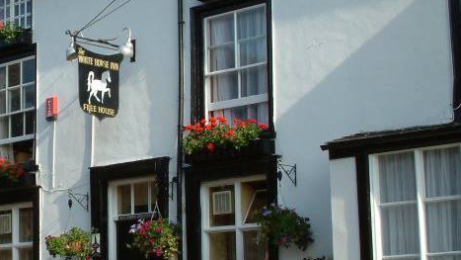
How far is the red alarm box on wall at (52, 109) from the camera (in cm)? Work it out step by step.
Endpoints: (51, 96), (52, 121)
Physical size ~ 40.7 cm
Size in pixels = sqrt((52 - 51)**2 + (121 - 96)**2) = 25 px
Focal length ~ 1020 px
Distance from the camera = focal length * physical size / size in pixels = 1020 * 40.7 / 25 = 1660.6 cm
